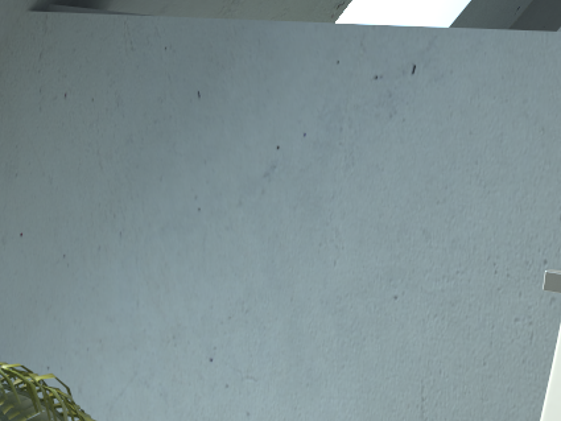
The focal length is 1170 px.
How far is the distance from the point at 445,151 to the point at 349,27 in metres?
0.29

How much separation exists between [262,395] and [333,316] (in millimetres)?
222

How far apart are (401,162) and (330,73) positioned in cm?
22

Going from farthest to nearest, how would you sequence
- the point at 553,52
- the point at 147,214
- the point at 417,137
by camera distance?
the point at 147,214, the point at 417,137, the point at 553,52

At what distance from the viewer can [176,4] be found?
2473 millimetres

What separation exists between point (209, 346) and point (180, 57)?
0.57m

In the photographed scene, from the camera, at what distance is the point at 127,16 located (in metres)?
2.39

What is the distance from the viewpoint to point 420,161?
2043 millimetres

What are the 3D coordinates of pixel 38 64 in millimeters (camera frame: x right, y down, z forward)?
(-525, -319, 2524)

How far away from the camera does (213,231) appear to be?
7.48 feet

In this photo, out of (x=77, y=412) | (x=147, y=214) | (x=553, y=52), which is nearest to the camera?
(x=77, y=412)

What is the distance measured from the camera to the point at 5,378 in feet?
4.72

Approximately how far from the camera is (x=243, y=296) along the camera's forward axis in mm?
2241

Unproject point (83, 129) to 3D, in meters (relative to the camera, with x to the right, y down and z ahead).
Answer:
(-0.42, -0.17, 2.46)

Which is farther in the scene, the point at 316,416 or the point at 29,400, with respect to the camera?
the point at 316,416

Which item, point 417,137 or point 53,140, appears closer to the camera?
point 417,137

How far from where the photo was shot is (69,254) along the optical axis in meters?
2.48

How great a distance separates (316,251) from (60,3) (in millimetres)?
890

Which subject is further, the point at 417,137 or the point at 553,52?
the point at 417,137

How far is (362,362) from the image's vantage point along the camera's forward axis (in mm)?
2106

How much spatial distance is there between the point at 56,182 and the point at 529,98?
1056 mm

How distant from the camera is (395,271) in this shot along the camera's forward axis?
2070 mm

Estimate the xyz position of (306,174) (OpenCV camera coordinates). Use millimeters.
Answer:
(48, -65, 2164)
